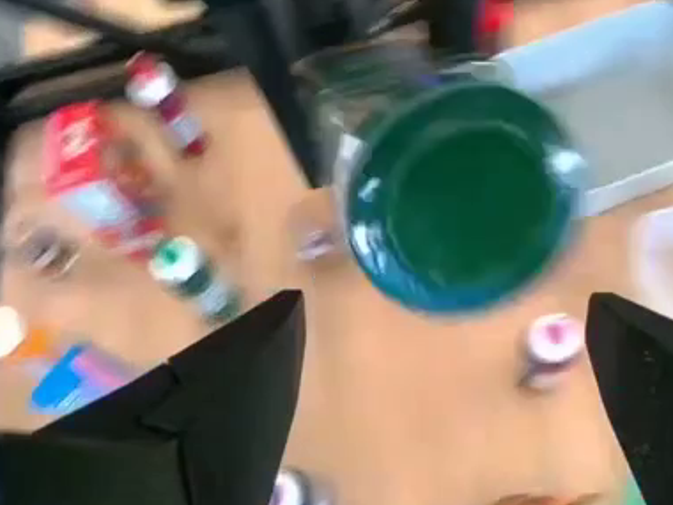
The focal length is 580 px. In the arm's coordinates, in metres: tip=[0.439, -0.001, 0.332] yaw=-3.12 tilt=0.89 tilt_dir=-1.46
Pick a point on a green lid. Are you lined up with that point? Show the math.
Green lid: at (457, 215)
Spot straight below the gripper: (453, 318)
Offset right in the image ≈ 0.002 m
Offset up in the image ≈ 0.015 m
Image right, in the arm's axes = (cos(yaw), sin(yaw)) = (cos(-3.12), sin(-3.12)) = (-1.000, -0.022)
Image up, in the arm's axes = (-sin(yaw), cos(yaw)) = (0.022, -1.000)
Move = offset right × image right + offset up × image up = 0.002 × (-1.000, -0.022) + 0.015 × (0.022, -1.000) = (-0.002, -0.015) m
Goal = tip + move = (0.439, -0.001) + (-0.002, -0.015) = (0.437, -0.016) m
Length of the move = √((-0.002)² + (-0.015)²) = 0.015 m
Lined up (within 0.02 m)? 0.015 < 0.02, so yes
